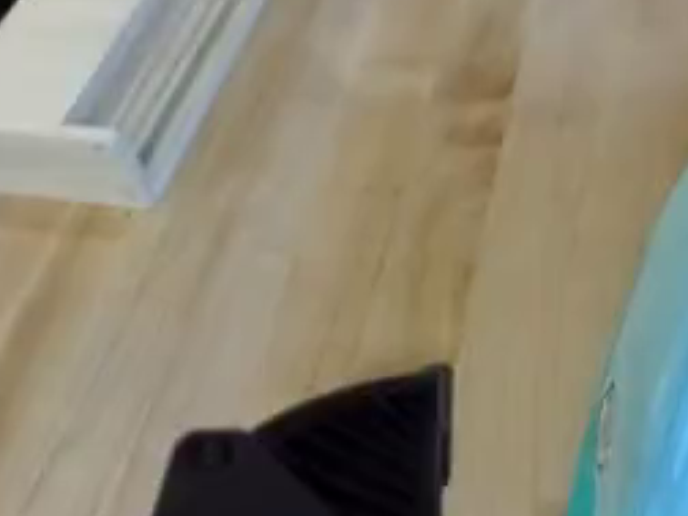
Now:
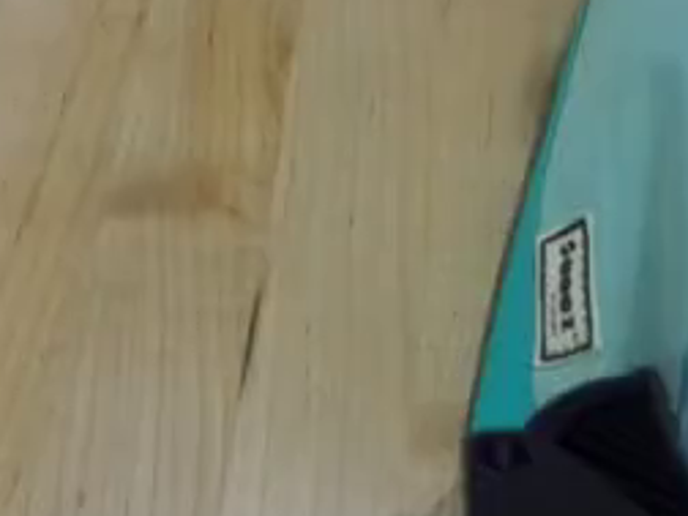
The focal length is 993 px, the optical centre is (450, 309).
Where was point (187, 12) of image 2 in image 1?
[408, 257]
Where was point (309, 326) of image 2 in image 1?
[473, 450]
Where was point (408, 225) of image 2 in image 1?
[539, 386]
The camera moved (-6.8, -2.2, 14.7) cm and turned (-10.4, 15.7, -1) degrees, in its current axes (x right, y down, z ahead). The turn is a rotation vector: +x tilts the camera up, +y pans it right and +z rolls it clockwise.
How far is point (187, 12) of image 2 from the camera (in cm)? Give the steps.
Same point in image 1: (408, 257)
Lens distortion: small
Corrected for the turn = (408, 257) rotated by (10.4, -15.7, 1) degrees = (122, 60)
Shift in x = 122 − 187 = -65 px
Pixels from centre = 122 − 450 = -328 px
Depth = (focal length × move right − pixels from centre × move ahead) / shift = (993 × (-6.8) − (-328) × 14.7) / (-65) = (-6752.4 − (-4821.6)) / (-65) = -1930.8 / (-65) = 29.7 cm
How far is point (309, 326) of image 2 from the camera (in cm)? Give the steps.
Same point in image 1: (473, 450)
Lens distortion: small
Corrected for the turn = (473, 450) rotated by (10.4, -15.7, 1) degrees = (195, 267)
Shift in x = 195 − 309 = -114 px
Pixels from centre = 195 − 450 = -255 px
Depth = (focal length × move right − pixels from centre × move ahead) / shift = (993 × (-6.8) − (-255) × 14.7) / (-114) = (-6752.4 − (-3748.5)) / (-114) = -3003.9 / (-114) = 26.4 cm
